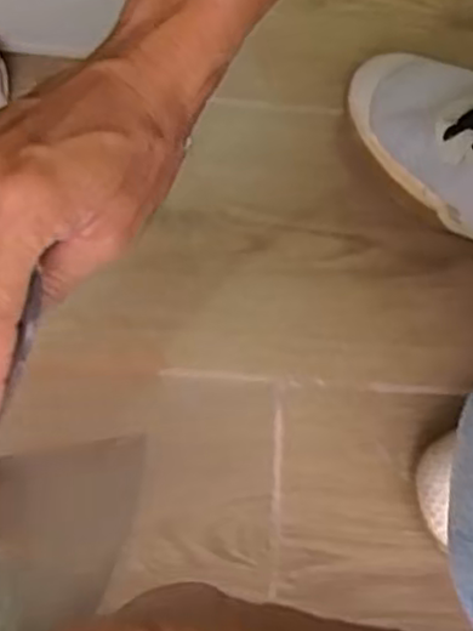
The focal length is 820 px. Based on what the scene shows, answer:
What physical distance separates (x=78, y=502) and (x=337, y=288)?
28.9 centimetres

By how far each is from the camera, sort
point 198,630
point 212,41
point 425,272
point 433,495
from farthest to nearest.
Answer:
point 425,272
point 433,495
point 212,41
point 198,630

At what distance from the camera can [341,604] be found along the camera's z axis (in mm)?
494

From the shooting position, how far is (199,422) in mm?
523

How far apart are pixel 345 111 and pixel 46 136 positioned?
35.8 cm

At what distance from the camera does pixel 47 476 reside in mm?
321

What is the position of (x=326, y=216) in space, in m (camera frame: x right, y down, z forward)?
(0.063, -0.070, 0.574)

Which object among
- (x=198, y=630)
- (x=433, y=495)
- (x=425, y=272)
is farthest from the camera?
(x=425, y=272)

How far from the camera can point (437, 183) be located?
1.743 ft

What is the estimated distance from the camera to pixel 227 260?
1.829ft

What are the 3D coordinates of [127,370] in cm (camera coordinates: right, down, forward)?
(-6.8, 3.4, 51.8)

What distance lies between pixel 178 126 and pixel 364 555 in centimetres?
31.3

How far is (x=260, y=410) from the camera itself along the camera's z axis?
52.6 cm

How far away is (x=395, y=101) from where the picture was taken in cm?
54.3

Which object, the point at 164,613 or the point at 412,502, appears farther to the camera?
the point at 412,502

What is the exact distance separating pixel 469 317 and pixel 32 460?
337 mm

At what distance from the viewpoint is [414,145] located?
536 mm

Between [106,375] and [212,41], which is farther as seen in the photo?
[106,375]

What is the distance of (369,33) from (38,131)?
0.407 m

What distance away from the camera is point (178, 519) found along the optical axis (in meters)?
0.514

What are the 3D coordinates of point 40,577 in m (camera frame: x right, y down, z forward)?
(-0.070, 0.092, 0.299)

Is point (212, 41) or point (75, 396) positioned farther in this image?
point (75, 396)

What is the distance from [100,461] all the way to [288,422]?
21.9 cm
